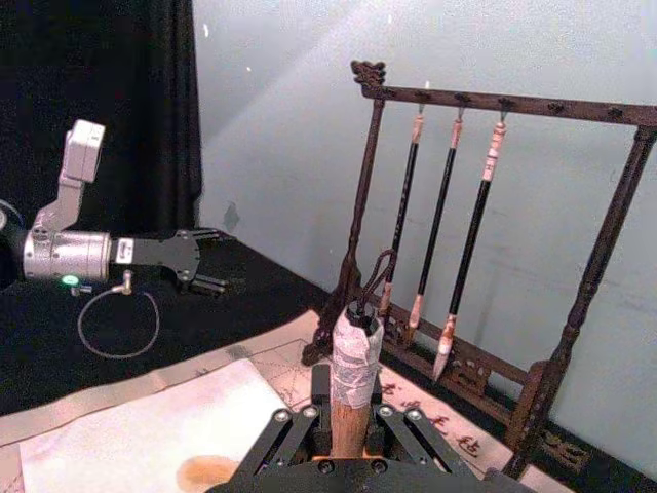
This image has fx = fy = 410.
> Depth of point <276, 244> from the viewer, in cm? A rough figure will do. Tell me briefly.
In this image, the depth of point <276, 244> is roughly 85cm.
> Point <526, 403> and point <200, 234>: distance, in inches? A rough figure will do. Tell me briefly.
The distance separating point <526, 403> and point <200, 234> is roughly 16in.
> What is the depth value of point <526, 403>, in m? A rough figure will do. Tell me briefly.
From the lens, point <526, 403> is about 0.37m away.
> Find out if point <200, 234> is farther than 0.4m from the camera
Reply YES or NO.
YES
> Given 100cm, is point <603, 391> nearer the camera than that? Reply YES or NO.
YES
